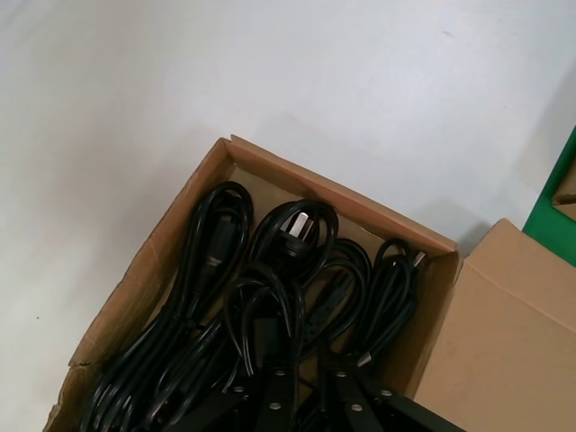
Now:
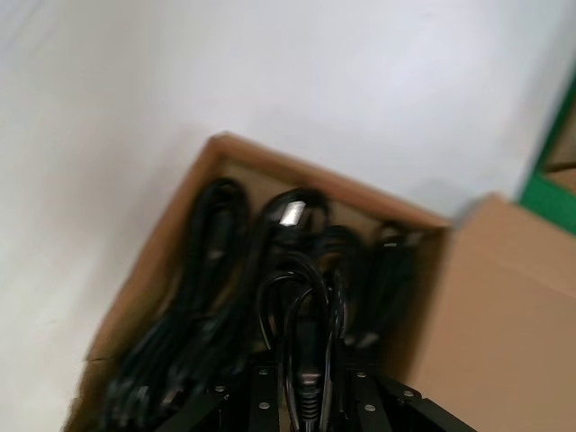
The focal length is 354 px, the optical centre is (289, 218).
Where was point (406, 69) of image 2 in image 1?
[420, 87]
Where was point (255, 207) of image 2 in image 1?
[258, 214]
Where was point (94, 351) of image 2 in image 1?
[79, 356]
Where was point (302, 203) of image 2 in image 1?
[305, 215]
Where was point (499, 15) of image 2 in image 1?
[516, 40]
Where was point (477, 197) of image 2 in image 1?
[484, 221]
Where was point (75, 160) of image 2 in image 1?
[74, 152]
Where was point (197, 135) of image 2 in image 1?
[203, 138]
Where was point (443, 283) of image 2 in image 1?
[448, 308]
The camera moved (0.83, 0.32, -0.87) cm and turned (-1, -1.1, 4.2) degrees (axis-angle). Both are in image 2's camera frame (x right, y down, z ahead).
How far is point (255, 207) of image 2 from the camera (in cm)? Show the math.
Same point in image 1: (258, 214)
Lens distortion: small
Without the rotation = (258, 214) rotated by (1, 1.1, -4.2) degrees = (264, 210)
Shift in x = 264 − 255 = 9 px, too small to triangulate
Depth ≈ 29.6 cm
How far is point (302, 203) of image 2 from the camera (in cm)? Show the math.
Same point in image 1: (305, 215)
Lens distortion: small
Without the rotation = (305, 215) rotated by (1, 1.1, -4.2) degrees = (311, 207)
Shift in x = 311 − 302 = 9 px, too small to triangulate
Depth ≈ 26.5 cm
